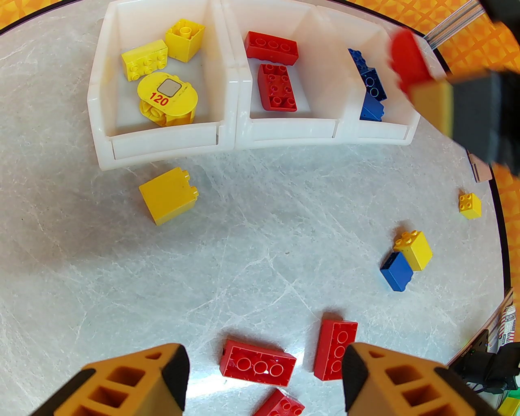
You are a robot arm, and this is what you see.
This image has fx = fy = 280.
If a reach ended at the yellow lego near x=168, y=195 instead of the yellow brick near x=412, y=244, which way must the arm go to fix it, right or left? Right.
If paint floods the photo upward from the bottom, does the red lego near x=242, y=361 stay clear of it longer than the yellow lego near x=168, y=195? No.
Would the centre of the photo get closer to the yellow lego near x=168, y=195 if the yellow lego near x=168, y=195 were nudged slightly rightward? Yes.
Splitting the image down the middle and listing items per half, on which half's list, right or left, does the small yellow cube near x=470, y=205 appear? Right.
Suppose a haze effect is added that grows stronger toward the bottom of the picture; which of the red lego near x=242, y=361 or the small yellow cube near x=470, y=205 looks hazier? The red lego.
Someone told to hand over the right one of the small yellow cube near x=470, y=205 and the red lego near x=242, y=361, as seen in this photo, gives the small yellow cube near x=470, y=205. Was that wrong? No.
